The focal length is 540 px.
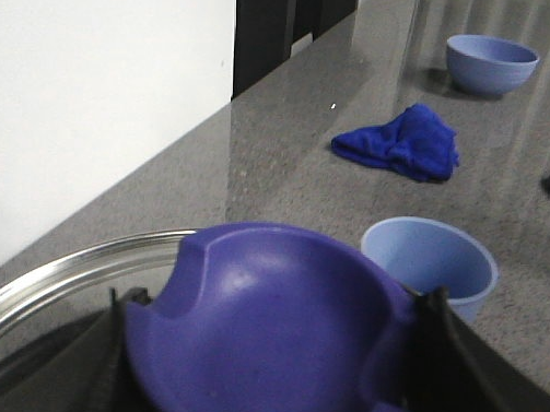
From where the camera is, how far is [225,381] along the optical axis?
11.1 cm

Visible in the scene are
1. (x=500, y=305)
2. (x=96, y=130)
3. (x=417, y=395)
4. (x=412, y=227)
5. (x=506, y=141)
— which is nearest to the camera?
(x=417, y=395)

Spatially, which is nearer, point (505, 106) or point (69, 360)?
point (69, 360)

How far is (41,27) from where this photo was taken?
40.7cm

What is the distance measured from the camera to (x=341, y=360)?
11.6 cm

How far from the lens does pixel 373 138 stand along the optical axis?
67.3cm

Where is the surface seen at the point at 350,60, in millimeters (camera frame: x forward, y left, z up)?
(987, -140, 270)

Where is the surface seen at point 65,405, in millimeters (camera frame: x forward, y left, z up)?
(73, 27, -26)

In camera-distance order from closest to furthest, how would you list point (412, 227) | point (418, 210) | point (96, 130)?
1. point (412, 227)
2. point (96, 130)
3. point (418, 210)

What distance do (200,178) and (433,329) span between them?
1.657ft

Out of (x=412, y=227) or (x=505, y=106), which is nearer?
(x=412, y=227)

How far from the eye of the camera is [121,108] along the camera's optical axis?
535 millimetres

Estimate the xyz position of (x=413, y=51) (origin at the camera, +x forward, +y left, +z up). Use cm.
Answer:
(107.4, -28.1, 31.2)

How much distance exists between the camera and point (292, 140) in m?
0.69

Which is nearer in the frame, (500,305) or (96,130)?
(500,305)

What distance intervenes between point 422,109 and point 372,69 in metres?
0.29

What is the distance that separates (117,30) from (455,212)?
39.0cm

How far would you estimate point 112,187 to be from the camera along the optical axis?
558 millimetres

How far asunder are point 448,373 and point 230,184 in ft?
1.66

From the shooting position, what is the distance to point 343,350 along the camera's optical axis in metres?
0.12

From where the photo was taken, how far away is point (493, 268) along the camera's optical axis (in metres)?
0.34

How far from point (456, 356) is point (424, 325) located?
14 millimetres
